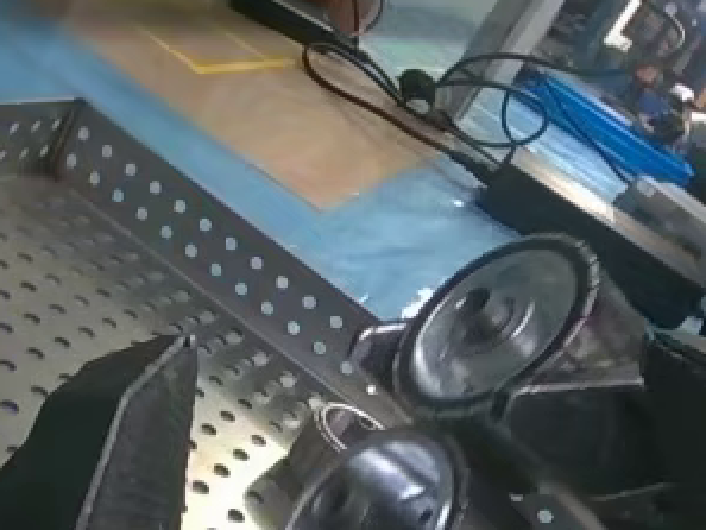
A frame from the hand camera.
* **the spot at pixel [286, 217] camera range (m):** 0.55
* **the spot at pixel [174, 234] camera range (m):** 0.41
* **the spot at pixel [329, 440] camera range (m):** 0.32
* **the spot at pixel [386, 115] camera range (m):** 0.87
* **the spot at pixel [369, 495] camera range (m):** 0.13
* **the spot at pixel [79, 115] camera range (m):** 0.42
